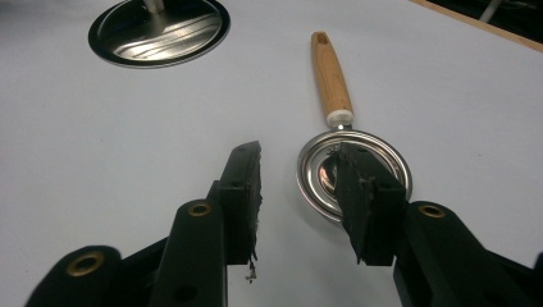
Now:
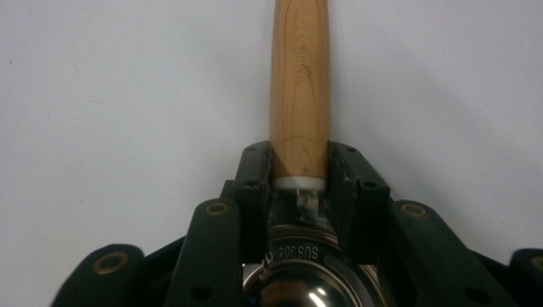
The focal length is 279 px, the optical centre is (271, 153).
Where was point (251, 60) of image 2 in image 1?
[247, 139]
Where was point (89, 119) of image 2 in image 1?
[145, 172]
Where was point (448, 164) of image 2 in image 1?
hidden
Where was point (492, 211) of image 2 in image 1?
hidden
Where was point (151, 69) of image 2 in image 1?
[187, 144]
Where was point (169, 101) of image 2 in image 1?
[197, 161]
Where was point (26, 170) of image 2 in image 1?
[101, 202]
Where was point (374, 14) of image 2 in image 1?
[318, 115]
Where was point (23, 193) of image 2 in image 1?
[98, 216]
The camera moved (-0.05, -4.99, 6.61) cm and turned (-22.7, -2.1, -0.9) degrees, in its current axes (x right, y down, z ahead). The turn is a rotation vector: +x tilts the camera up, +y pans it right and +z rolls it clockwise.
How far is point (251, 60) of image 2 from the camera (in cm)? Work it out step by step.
Same point in image 1: (247, 139)
Lens distortion: small
Without the rotation = (247, 139) rotated by (22.7, 2.1, 0.9) degrees = (257, 19)
Parallax in y = 19 − 60 = -41 px
Pixels from centre = 19 − 153 = -134 px
Depth = (focal length × move down − pixels from centre × move ahead) / parallax = (279 × (-4.99) − (-134) × 6.61) / (-41) = (-1392.21 − (-885.74)) / (-41) = -506.47 / (-41) = 12.4 cm
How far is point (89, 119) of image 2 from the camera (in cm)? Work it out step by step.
Same point in image 1: (145, 172)
Lens distortion: small
Without the rotation = (145, 172) rotated by (22.7, 2.1, 0.9) degrees = (151, 57)
Parallax in x = 151 − 89 = 62 px
Pixels from centre = 151 − 271 = -120 px
Depth = (focal length × move right − pixels from centre × move ahead) / parallax = (279 × (-0.05) − (-120) × 6.61) / 62 = (-13.95 − (-793.2)) / 62 = 779.25 / 62 = 12.6 cm
